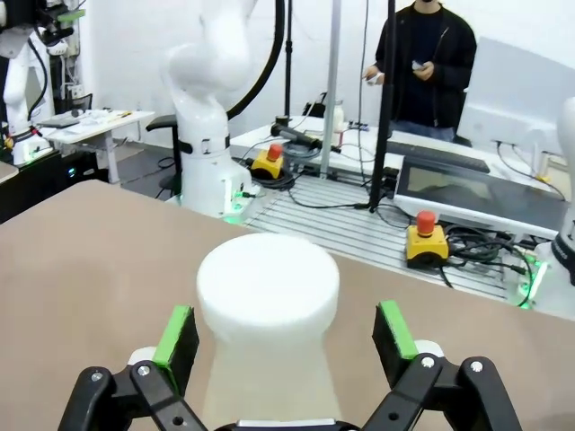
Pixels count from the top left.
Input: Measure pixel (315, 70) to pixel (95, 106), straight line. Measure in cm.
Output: 330 centimeters.
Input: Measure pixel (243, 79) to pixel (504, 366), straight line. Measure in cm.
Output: 62 centimeters.
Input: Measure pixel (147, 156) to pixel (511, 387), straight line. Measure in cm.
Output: 383 centimeters.
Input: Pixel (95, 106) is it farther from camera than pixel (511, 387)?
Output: Yes.
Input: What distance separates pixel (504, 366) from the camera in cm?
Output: 25 centimeters.
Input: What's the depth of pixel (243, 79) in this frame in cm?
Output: 59 centimeters.
